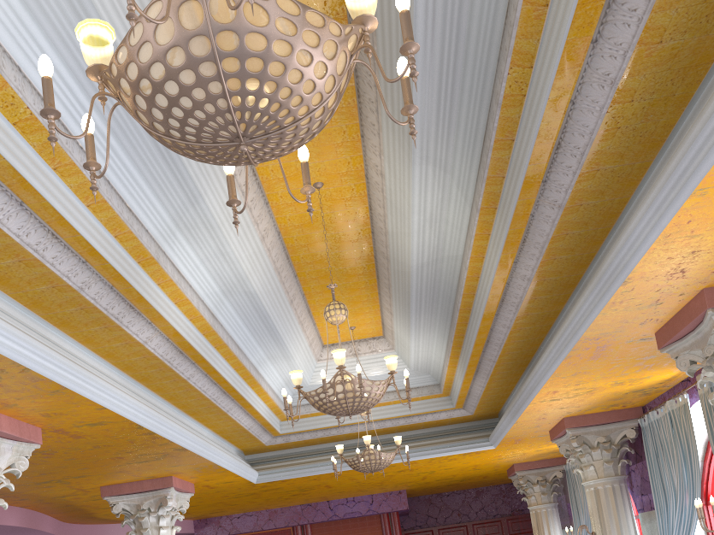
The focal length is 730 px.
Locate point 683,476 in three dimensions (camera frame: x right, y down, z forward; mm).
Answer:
(3805, 2373, 8233)

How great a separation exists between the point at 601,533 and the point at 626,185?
6.24 metres

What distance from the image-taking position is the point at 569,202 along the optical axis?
514 centimetres

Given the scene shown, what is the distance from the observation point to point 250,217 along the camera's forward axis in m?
6.68

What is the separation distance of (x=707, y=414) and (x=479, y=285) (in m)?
2.92

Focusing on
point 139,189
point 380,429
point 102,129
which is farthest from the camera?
point 380,429

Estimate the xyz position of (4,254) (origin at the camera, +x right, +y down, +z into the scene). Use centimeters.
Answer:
(-216, -7, 464)

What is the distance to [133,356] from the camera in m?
6.70

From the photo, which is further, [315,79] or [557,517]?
[557,517]

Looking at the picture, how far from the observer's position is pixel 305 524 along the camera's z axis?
52.5 ft

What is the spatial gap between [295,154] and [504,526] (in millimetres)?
14145

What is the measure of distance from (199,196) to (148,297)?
0.90 meters

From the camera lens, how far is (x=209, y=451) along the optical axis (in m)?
8.92

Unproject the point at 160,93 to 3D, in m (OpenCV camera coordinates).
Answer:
(-0.53, -0.45, 2.16)

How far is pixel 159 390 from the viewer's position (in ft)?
25.7

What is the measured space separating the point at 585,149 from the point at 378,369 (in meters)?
6.90

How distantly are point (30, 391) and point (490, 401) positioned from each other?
709 cm

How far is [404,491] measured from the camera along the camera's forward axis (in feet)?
52.5

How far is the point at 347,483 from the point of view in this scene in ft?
44.0

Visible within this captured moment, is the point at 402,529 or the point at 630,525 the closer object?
the point at 630,525

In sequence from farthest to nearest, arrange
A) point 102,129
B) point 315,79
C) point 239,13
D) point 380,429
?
point 380,429
point 102,129
point 315,79
point 239,13

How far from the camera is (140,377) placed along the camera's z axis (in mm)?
7299

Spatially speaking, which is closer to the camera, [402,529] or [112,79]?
[112,79]
